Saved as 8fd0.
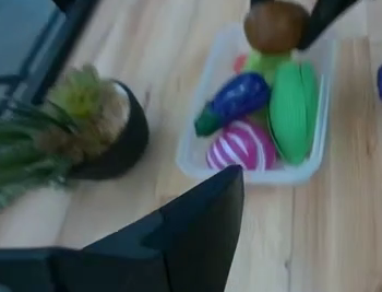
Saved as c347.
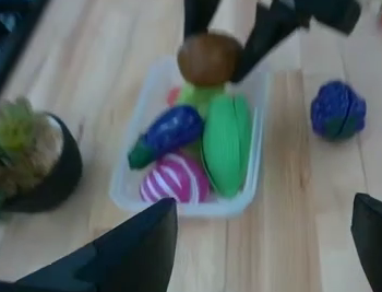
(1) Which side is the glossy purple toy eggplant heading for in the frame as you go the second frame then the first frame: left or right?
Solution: Right.
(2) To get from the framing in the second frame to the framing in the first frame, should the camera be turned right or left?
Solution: Left.
